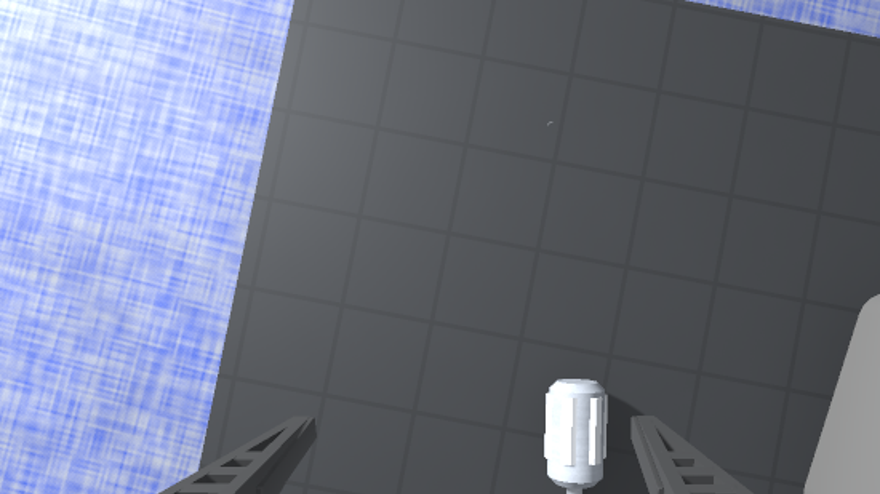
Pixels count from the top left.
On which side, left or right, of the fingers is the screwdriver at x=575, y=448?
right
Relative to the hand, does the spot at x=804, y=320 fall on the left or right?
right
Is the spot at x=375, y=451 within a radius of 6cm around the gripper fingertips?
no
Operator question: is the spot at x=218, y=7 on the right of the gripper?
no
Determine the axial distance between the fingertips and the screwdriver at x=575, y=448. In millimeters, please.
47
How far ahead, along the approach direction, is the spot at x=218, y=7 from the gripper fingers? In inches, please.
5
